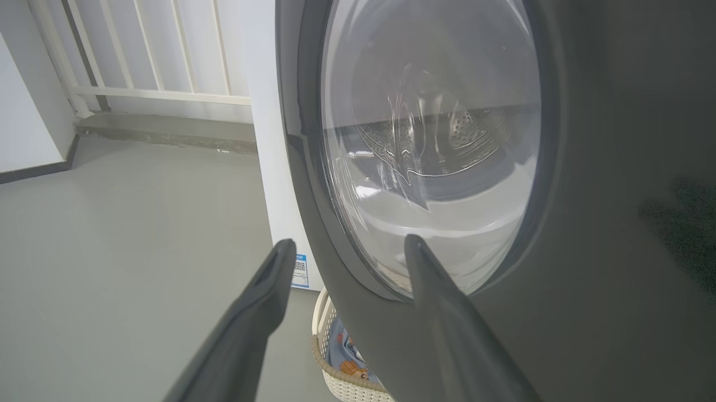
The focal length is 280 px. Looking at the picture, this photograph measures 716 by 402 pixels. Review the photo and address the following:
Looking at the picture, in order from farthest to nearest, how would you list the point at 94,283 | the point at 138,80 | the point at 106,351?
the point at 138,80
the point at 94,283
the point at 106,351

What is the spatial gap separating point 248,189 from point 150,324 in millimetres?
521

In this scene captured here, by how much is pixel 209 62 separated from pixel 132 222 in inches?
26.32

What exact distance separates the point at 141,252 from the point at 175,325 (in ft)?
0.891

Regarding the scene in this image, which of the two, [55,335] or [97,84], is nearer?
[55,335]

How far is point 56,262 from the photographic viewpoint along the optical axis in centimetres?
66.6

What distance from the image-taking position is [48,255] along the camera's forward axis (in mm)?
683

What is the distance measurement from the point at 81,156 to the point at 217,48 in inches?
29.24

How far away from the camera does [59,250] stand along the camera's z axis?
0.698 m

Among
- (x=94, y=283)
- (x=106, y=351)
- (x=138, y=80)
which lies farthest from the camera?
(x=138, y=80)

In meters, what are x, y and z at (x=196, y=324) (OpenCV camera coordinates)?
(-0.329, 0.264, 0.563)

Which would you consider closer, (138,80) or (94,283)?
(94,283)

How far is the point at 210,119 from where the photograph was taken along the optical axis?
4.076 feet

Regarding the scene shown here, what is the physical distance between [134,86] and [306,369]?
130.4 centimetres

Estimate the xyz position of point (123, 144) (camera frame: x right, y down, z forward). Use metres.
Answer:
(-1.059, -0.236, 1.232)

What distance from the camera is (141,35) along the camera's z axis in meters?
1.020

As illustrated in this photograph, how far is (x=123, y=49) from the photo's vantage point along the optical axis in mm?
1048

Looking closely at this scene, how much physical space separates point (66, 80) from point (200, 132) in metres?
0.556

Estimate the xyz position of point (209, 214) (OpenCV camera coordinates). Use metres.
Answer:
(-0.455, 0.059, 0.855)

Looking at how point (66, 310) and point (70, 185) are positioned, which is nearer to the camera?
point (66, 310)

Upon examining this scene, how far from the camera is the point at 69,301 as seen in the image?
0.582 metres

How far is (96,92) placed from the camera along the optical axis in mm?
1115

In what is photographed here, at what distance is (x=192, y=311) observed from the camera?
1.926ft
